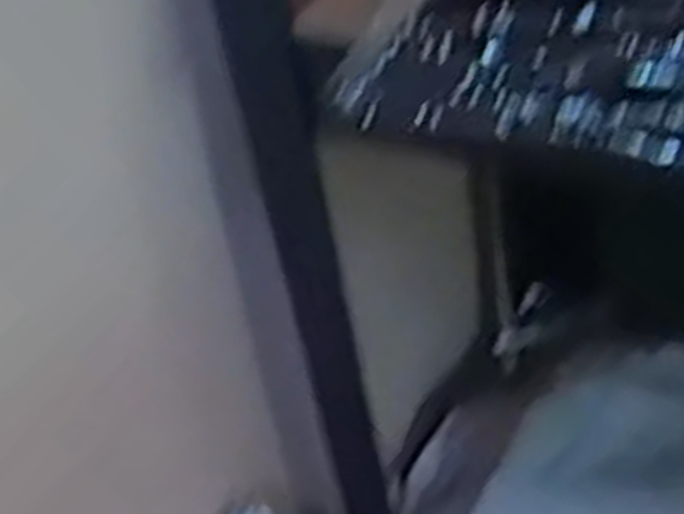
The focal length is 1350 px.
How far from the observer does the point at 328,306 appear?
0.651 metres

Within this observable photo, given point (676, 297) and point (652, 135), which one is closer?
point (652, 135)

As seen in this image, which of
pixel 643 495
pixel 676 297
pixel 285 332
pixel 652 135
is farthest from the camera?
pixel 676 297

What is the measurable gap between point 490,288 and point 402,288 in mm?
67

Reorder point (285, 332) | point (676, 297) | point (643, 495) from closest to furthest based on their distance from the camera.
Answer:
point (285, 332) < point (643, 495) < point (676, 297)

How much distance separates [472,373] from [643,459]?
0.209 meters

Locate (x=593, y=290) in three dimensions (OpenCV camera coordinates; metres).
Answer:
(0.186, 0.025, 0.989)

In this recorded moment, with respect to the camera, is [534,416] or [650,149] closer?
[650,149]

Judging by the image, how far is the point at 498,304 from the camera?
103.1cm

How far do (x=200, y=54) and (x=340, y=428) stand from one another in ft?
0.742

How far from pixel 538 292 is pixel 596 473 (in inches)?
6.86

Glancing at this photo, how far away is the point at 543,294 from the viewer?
1006mm

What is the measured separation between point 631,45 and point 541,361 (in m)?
0.645

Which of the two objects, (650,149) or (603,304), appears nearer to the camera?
(650,149)

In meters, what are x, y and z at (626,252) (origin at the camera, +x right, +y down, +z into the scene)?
(0.203, -0.003, 0.956)

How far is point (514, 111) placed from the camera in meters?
0.448

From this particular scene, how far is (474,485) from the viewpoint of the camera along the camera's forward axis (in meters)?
0.891

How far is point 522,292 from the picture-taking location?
101.6 cm

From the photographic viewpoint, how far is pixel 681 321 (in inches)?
38.58

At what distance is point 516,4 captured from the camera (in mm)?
423

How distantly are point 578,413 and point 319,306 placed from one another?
332mm

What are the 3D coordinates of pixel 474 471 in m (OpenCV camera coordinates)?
(0.088, 0.142, 0.889)

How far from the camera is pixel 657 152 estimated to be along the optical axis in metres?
0.430
